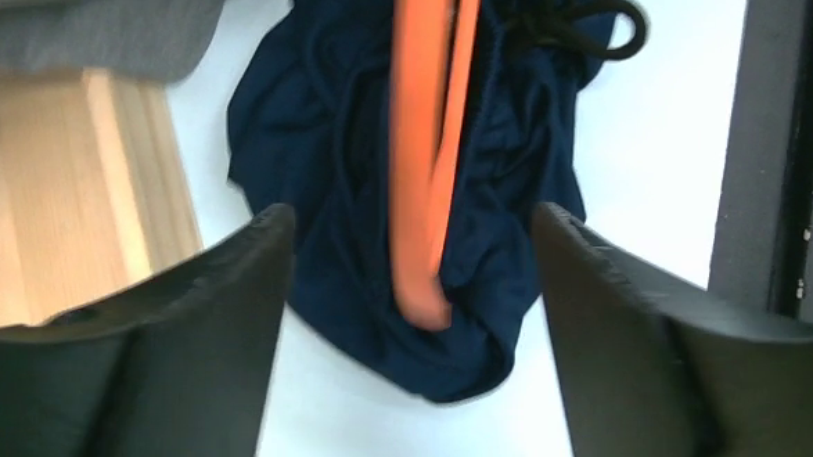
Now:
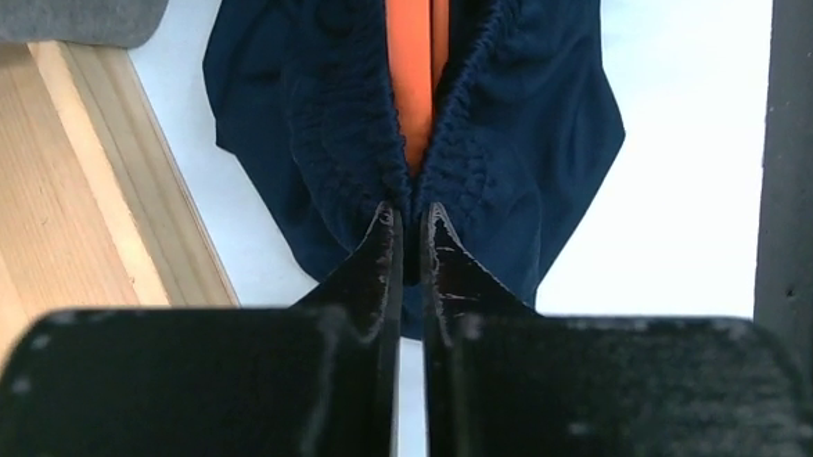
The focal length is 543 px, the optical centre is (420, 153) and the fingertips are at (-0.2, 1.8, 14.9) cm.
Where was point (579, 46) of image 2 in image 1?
[552, 142]
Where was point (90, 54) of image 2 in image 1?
[132, 85]
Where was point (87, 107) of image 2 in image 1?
[121, 132]
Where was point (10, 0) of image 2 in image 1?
[76, 33]
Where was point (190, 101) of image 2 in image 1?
[211, 137]
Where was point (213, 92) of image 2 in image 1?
[233, 132]
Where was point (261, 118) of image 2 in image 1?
[270, 161]
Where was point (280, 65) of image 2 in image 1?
[294, 119]
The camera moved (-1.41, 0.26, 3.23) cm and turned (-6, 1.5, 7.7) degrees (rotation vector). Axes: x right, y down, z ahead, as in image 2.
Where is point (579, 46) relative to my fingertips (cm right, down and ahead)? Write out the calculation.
Match in image 1: (552, 142)
Lens distortion: small
With the camera's turn undone = (552, 142) rotated by (6, -1.5, -7.7) degrees = (532, 68)
Parallax in x = 532 - 579 = -47 px
Pixels from centre = 532 - 420 = 112 px
Depth = (focal length * move right - pixels from centre * move ahead) / parallax = (543 * (-1.41) - 112 * 3.23) / (-47) = (-765.63 - 361.76) / (-47) = -1127.39 / (-47) = 24.0 cm
Right of the camera = (x - centre x) * depth / focal length = (579 - 420) * 24.0 / 543 = 7.0 cm
Down from the camera = (y - centre y) * depth / focal length = (46 - 153) * 24.0 / 543 = -4.7 cm
Offset = (right, down, depth) - fingertips = (7.0, -4.7, 24.0) - (-0.2, 1.8, 14.9) = (7.2, -6.5, 9.1) cm
Between the fingers? no
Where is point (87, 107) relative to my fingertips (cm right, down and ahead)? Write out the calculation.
Match in image 1: (121, 132)
Lens distortion: small
With the camera's turn undone = (121, 132) rotated by (6, -1.5, -7.7) degrees = (96, 116)
Parallax in x = 96 - 87 = 9 px, too small to triangulate
Depth by eye ~ 27.5 cm
Right of the camera ~ -17.0 cm
Down from the camera ~ -2.4 cm
Offset = (right, down, depth) - fingertips = (-17.0, -2.4, 27.5) - (-0.2, 1.8, 14.9) = (-16.8, -4.2, 12.6) cm
Between the fingers? no
